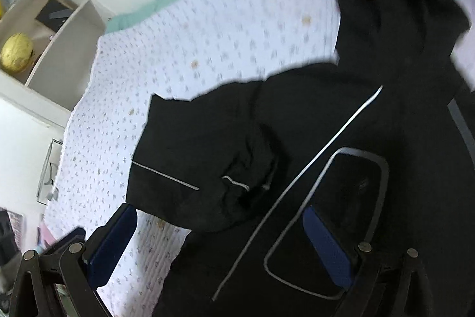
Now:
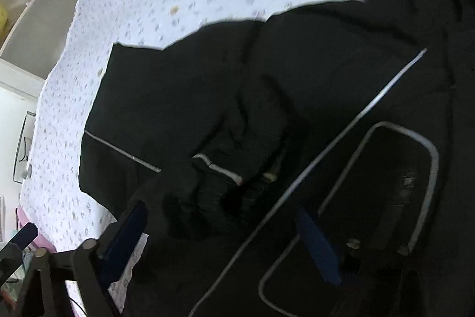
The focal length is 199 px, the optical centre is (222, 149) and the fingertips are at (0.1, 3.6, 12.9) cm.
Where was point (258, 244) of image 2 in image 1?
[263, 233]
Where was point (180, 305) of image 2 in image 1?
[207, 287]
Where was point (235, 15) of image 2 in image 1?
[243, 71]
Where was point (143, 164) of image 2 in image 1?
[186, 185]
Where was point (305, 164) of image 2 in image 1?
[288, 178]
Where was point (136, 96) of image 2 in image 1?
[173, 136]
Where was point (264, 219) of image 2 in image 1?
[266, 215]
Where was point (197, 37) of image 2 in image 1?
[216, 94]
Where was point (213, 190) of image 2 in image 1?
[234, 193]
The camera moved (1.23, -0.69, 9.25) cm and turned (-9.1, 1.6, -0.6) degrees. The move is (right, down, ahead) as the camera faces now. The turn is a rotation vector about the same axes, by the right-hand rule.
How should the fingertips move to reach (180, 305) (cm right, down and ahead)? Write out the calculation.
Same point in image 1: (207, 287)
Lens distortion: too large to triangulate
Depth by eye ≈ 14.2 cm
Right of the camera ≈ -4.1 cm
Down from the camera ≈ 14.9 cm
From the fingertips = (right, down, depth) - fingertips = (-4.1, 14.9, 14.2) - (0.1, 3.6, 12.9) = (-4.2, 11.3, 1.3) cm
Between the fingers? no
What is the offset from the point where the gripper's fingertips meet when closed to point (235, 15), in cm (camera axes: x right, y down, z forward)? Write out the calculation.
Same point in image 1: (243, 71)
Lens distortion: too large to triangulate
Depth by eye ≈ 23.3 cm
Right of the camera ≈ 1.7 cm
Down from the camera ≈ -18.8 cm
From the fingertips = (right, down, depth) - fingertips = (1.7, -18.8, 23.3) - (0.1, 3.6, 12.9) = (1.6, -22.4, 10.4) cm
Between the fingers? no
